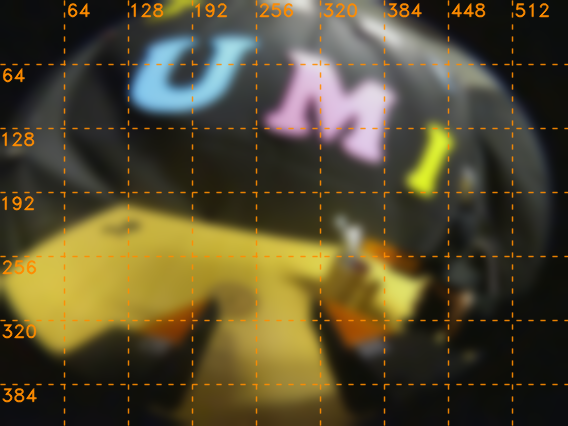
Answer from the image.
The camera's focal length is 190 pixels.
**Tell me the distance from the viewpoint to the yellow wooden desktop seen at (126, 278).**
About 212 millimetres from the camera.

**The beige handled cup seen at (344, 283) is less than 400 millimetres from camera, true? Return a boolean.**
true

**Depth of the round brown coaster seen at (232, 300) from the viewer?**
264 millimetres.

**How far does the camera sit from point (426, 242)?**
Roughly 680 millimetres from the viewpoint.

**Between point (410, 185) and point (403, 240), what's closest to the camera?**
point (410, 185)

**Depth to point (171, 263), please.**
I'd say 299 millimetres.

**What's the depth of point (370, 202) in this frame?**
Roughly 548 millimetres from the viewpoint.

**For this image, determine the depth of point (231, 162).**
Roughly 441 millimetres from the viewpoint.

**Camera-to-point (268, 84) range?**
365 millimetres.

